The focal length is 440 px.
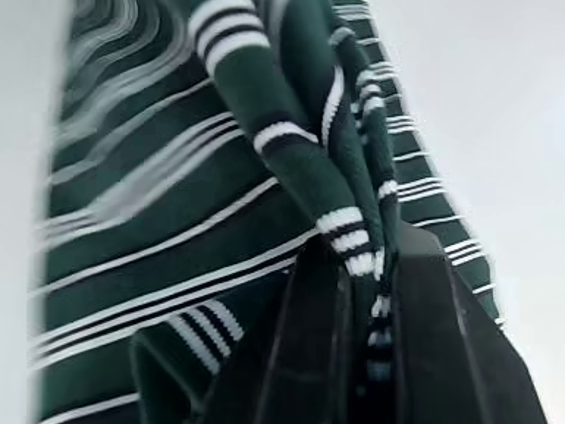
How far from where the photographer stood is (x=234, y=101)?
8.1 cm

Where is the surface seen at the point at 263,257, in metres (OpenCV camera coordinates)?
(-0.004, 0.010, 0.099)

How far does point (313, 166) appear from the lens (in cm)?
7.5

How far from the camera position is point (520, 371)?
55 millimetres

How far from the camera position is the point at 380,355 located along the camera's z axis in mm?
66

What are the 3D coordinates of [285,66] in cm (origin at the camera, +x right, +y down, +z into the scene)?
(0.1, -2.7, 8.5)

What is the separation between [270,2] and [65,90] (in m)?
0.138

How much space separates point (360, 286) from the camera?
0.228 ft

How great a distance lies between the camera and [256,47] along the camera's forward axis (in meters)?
0.082

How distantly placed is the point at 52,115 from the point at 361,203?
16.0cm

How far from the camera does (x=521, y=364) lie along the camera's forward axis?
0.056 meters

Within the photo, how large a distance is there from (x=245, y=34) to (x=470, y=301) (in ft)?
0.195

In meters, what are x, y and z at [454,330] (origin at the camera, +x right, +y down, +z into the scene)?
(0.024, 0.017, 0.059)

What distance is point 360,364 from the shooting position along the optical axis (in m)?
0.065

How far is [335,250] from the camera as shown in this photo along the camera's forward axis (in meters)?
0.072
